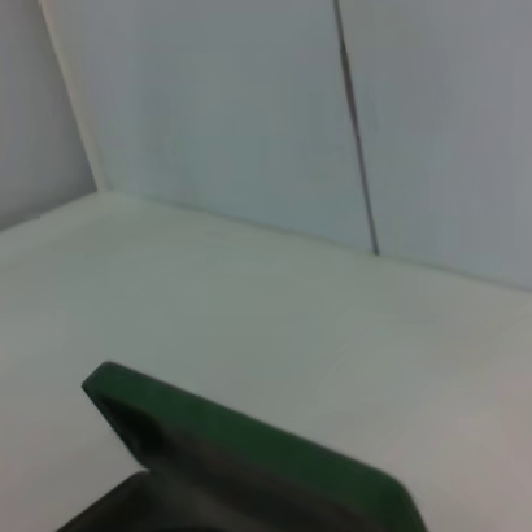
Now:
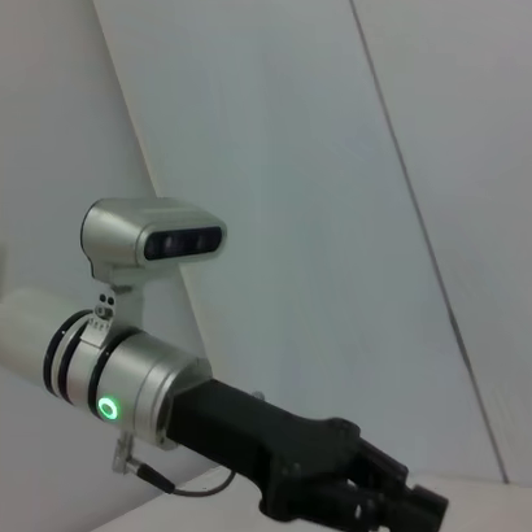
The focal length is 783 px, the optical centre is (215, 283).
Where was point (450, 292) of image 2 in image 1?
[347, 29]
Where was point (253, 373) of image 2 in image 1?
[112, 109]
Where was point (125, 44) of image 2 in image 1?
out of view
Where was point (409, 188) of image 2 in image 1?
out of view
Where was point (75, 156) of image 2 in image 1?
out of view
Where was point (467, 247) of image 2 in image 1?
out of view
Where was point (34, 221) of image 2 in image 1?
out of view
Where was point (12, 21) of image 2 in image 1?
out of view
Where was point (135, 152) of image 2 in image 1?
out of view
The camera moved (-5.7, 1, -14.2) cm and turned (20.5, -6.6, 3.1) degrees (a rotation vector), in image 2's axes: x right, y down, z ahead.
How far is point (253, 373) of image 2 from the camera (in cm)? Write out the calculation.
Match in image 1: (112, 109)
Lens distortion: small
With the camera's turn undone = (112, 109) rotated by (-20.5, 6.6, -3.1) degrees = (203, 396)
Disparity in x = 203 - 253 = -50 px
Pixels from centre = 203 - 215 = -12 px
Depth = (focal length · move right - pixels from centre · move ahead) / disparity = (783 · (-5.7) - (-12) · (-14.2)) / (-50) = (-4463.1 - 170.4) / (-50) = -4633.5 / (-50) = 92.7 cm
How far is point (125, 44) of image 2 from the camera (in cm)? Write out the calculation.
Match in image 1: out of view, so can't triangulate
Depth ≈ 99.6 cm
